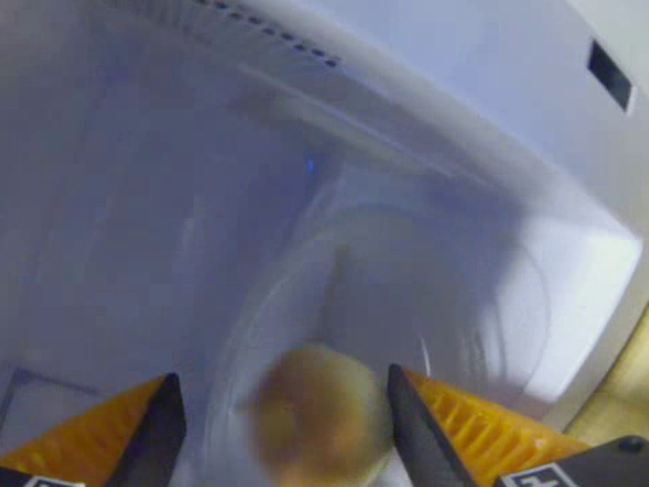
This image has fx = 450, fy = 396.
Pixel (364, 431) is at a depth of 4.7 inches.
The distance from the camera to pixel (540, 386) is 4.9 inches.
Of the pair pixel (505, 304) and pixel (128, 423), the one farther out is pixel (505, 304).
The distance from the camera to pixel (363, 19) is 2.2 inches.
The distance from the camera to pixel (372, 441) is 4.7 inches.
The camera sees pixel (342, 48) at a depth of 2.6 inches.
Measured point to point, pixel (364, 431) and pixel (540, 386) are 2.3 inches apart.
